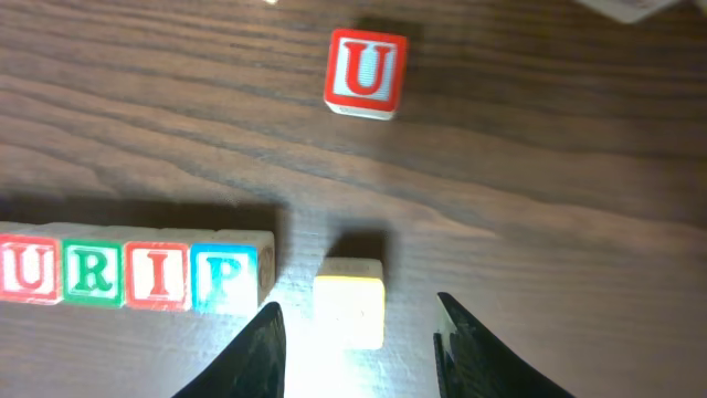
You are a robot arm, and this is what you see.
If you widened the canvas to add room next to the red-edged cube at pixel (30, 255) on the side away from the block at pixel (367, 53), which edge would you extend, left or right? left
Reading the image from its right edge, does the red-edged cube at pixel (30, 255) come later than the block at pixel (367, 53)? yes
